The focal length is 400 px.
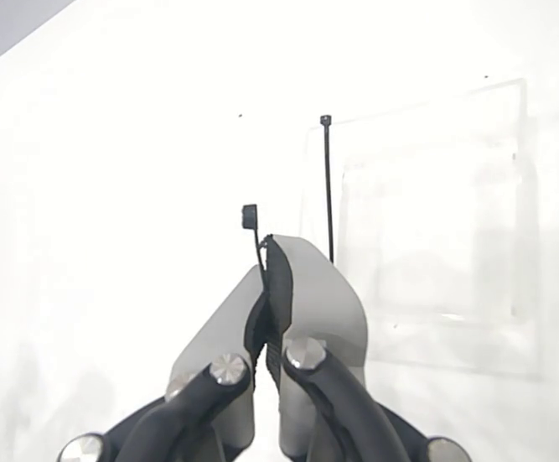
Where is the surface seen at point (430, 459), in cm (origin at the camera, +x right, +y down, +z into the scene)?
(2.7, 4.1, 6.3)

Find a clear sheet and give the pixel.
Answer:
(444, 251)

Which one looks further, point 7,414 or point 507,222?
point 7,414

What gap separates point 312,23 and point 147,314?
235 mm

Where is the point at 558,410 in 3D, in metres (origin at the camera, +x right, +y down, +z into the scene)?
(0.113, 0.073, 0.148)

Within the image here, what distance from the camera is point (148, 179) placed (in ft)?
1.06

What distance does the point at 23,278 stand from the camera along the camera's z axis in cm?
40.0

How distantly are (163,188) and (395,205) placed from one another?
189mm

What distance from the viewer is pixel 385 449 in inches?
2.41

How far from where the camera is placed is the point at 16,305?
0.40 meters

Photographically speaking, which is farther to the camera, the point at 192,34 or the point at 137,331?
the point at 192,34

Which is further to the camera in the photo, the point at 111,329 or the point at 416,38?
the point at 111,329

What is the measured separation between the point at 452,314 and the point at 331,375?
130mm

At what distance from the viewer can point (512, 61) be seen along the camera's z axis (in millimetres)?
194

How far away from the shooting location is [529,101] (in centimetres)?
18.6

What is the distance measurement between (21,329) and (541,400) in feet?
1.46

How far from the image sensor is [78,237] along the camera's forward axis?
361mm

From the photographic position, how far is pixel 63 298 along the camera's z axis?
0.35 metres
